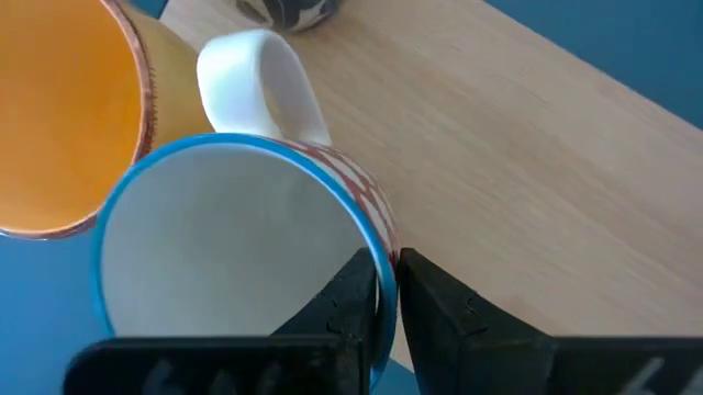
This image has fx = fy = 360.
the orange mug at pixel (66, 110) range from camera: 141 millimetres
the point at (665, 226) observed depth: 188 millimetres
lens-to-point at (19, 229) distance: 114 millimetres
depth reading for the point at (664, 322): 192 millimetres
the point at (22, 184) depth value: 128 millimetres
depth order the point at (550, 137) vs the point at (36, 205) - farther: the point at (550, 137)
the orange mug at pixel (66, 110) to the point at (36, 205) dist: 41 millimetres
